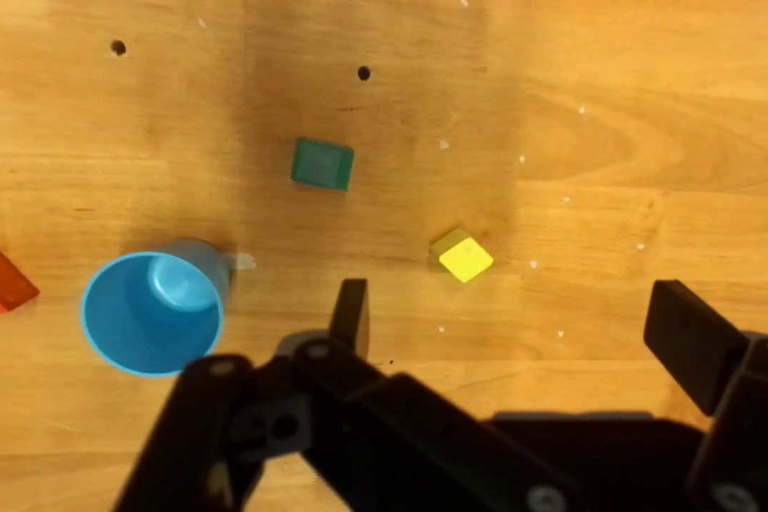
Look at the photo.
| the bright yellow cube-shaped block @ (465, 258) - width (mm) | 37 |
